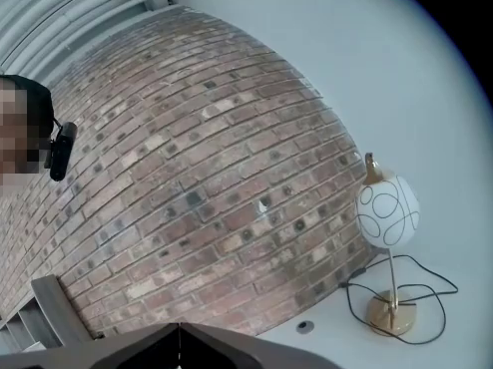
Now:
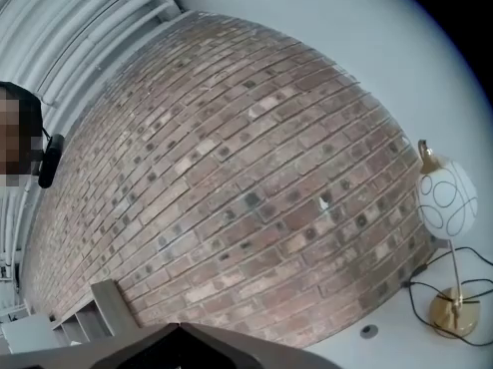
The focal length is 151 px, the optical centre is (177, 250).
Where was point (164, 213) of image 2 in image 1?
[107, 207]
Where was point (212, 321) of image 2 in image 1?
[153, 317]
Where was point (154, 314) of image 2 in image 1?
[97, 311]
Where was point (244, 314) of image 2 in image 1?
[183, 309]
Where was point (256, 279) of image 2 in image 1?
[194, 276]
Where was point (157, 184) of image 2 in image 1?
[102, 176]
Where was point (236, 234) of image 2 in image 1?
[175, 232]
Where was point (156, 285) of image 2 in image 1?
[97, 281]
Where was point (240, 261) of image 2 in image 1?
[178, 258]
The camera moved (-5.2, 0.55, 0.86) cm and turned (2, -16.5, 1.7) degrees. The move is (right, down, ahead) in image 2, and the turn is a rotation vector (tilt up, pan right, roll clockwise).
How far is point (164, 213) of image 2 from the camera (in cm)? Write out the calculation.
Match in image 1: (107, 207)
Lens distortion: too large to triangulate
Estimated depth ≈ 53.6 cm
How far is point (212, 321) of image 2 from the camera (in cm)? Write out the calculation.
Match in image 1: (153, 317)
Lens distortion: too large to triangulate
Estimated depth ≈ 50.0 cm
